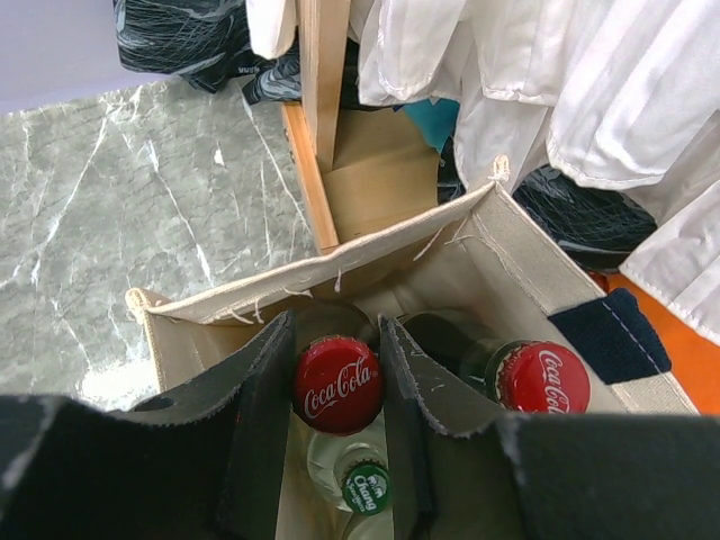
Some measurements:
Pushing the cola bottle at [529, 376] away from the red cap at [339, 376]: right or left, camera view?
Answer: right
Which would a vertical shutter slit moving right-to-left across the frame expose first, the cola bottle at [529, 376] or the red cap at [339, 376]?
Answer: the cola bottle
